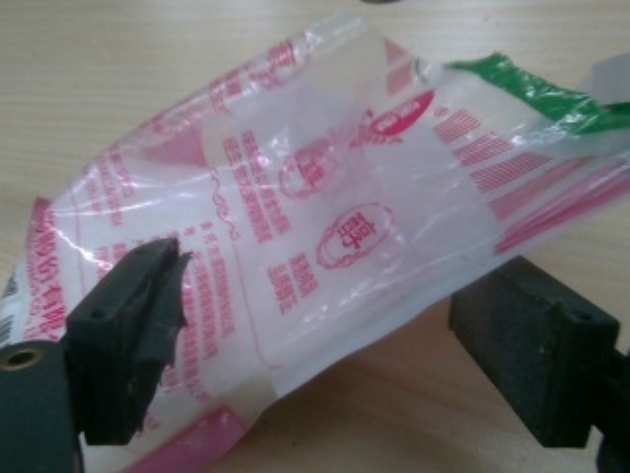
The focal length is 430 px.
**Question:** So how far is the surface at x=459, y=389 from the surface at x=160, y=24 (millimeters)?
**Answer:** ~358 mm

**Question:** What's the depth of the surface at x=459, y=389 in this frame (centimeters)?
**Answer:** Looks like 13.6 cm.

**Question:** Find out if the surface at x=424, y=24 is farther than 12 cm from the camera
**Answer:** Yes.

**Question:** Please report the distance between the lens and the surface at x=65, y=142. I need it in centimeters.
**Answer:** Estimated at 26.2 cm.

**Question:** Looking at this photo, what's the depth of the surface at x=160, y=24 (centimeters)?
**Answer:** Looks like 35.1 cm.

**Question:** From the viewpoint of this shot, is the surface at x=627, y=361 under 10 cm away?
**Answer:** Yes.

